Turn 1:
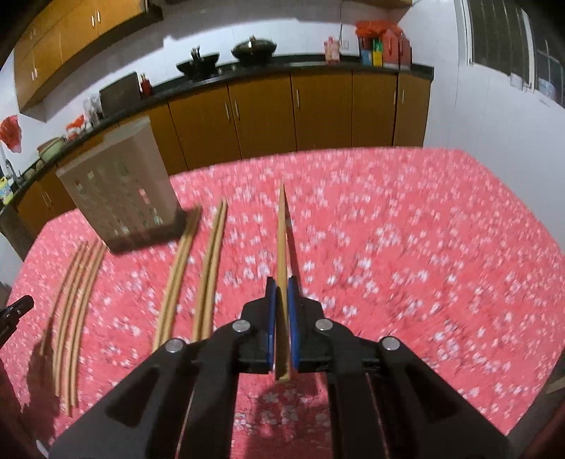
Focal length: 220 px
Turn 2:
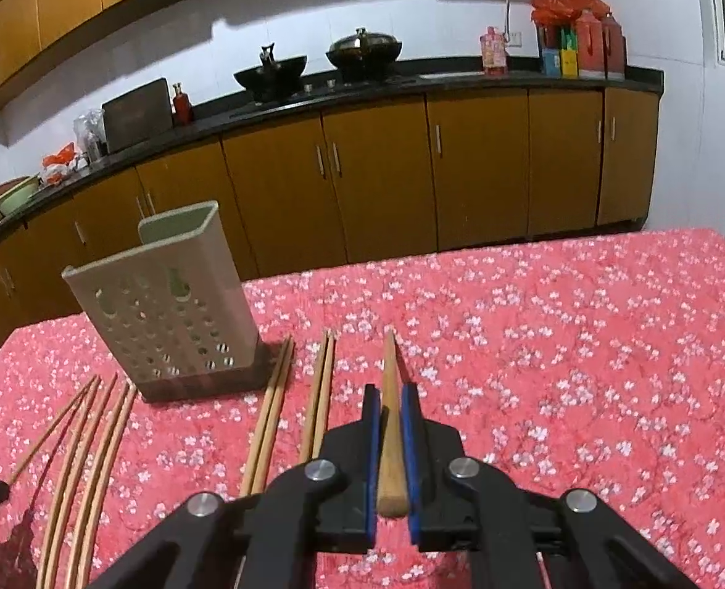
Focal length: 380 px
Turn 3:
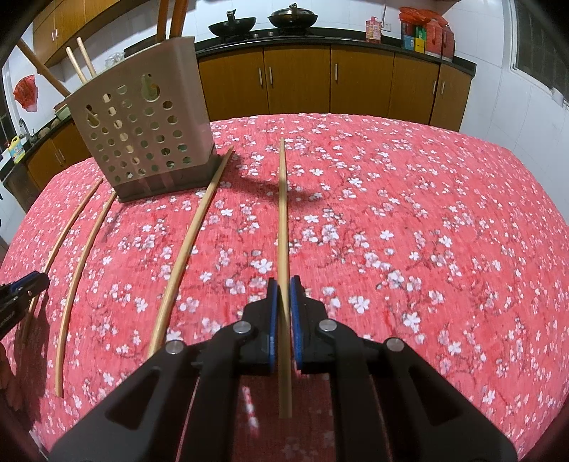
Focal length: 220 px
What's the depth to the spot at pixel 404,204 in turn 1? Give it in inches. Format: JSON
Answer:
{"value_in": 10.3}
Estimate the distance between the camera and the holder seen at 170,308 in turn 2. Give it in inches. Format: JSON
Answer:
{"value_in": 10.1}
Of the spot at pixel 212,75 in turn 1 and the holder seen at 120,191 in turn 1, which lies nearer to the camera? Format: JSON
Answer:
{"value": "holder seen at 120,191 in turn 1"}
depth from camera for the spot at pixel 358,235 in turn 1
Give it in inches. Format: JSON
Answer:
{"value_in": 9.1}
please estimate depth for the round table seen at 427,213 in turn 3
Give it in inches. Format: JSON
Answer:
{"value_in": 6.5}
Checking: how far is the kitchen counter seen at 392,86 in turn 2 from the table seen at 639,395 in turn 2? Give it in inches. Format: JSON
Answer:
{"value_in": 52.3}
